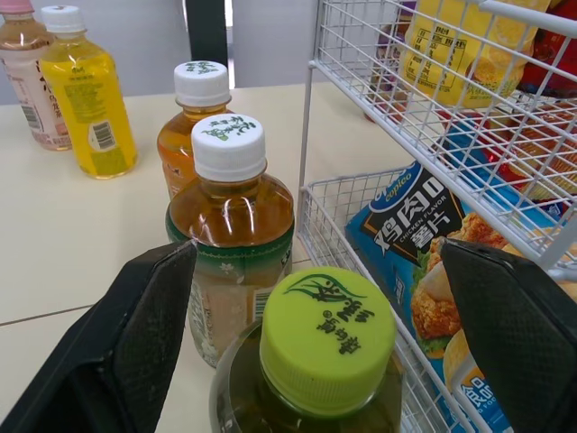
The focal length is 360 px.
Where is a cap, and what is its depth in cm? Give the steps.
Location: (329, 328)
Edges: (304, 410), (346, 270)
Size in the image = sqrt((346 - 304)^2 + (410 - 270)^2) = 146 px
Actual size: about 3.2 cm
Distance = focal length * actual size / size in the image = 360 * 3.2 / 146 = 7.9 cm
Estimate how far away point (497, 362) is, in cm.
7.5
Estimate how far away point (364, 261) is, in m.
0.269
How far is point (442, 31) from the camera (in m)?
0.162
